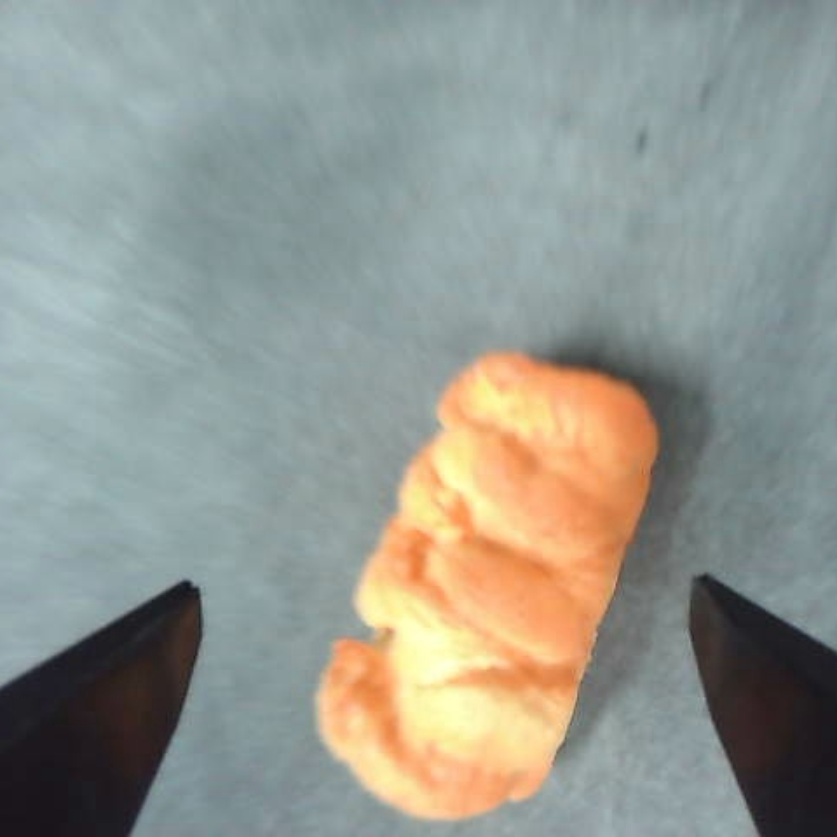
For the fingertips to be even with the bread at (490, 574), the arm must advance 5 centimeters.
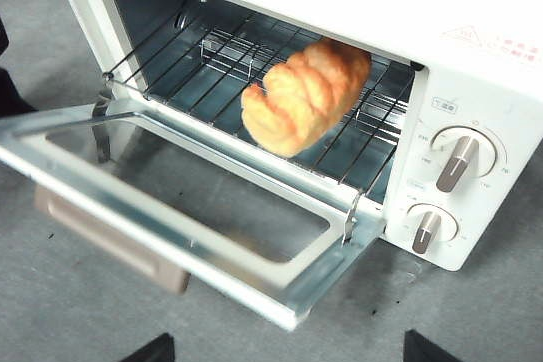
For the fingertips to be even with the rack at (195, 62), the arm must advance 42 centimeters.
